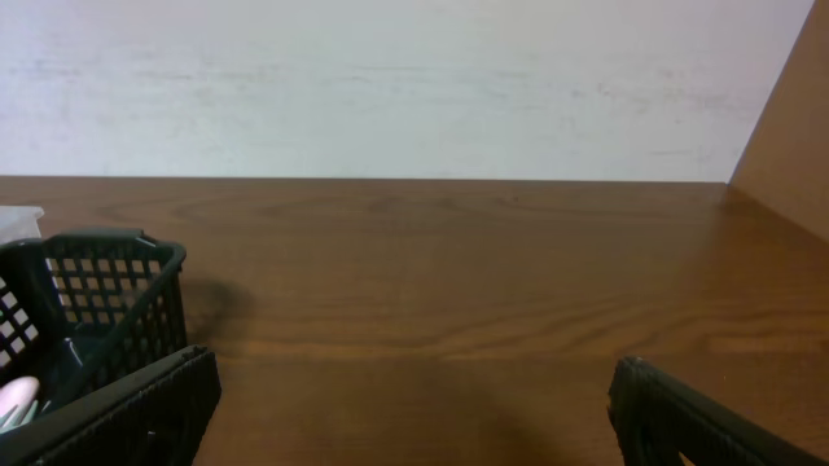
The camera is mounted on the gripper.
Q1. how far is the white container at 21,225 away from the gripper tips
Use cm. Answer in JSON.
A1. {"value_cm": 37.5}

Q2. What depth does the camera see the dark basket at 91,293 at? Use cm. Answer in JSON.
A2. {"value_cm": 30.7}

